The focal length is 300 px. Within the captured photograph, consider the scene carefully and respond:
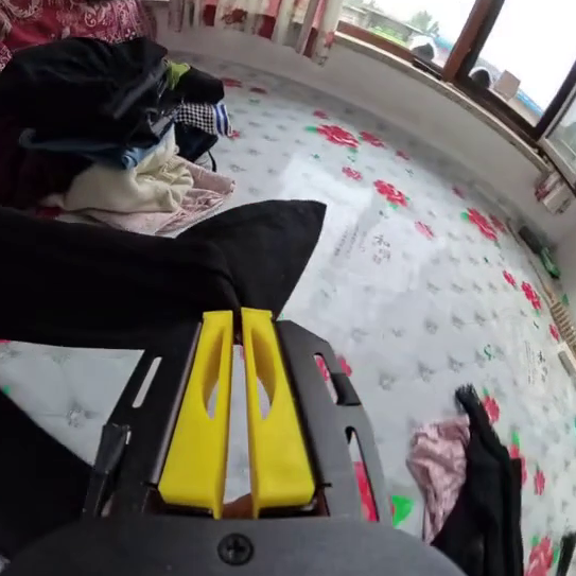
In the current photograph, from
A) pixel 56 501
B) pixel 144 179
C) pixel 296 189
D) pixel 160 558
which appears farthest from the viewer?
pixel 296 189

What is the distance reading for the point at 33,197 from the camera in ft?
2.002

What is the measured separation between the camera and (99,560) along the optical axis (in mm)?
31

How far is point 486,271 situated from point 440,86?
3.557 feet

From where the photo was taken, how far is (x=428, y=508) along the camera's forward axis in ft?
1.715

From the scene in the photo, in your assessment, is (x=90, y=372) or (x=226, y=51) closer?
(x=90, y=372)

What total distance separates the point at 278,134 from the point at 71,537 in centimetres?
141.1

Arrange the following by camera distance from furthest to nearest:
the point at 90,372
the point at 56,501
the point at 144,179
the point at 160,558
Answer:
the point at 144,179, the point at 90,372, the point at 56,501, the point at 160,558

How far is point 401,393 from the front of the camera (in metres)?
0.682

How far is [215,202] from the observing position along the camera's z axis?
813 millimetres

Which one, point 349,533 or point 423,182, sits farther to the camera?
point 423,182

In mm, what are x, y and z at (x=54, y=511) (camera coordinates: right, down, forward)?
(-358, 359, 286)

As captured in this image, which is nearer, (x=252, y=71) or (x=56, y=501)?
(x=56, y=501)

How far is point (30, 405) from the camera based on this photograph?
15.00 inches

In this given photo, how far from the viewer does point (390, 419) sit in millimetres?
631

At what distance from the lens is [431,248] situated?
1092 millimetres

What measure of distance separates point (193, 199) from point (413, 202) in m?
0.960

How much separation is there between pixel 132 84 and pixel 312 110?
1248 millimetres

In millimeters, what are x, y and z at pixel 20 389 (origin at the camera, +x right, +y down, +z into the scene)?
(-503, 188, 389)

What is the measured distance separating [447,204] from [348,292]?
3.236 ft

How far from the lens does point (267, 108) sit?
4.573 feet

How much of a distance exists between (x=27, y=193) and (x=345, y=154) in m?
1.262

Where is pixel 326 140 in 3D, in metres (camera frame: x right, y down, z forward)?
(0.202, -0.698, 1.346)
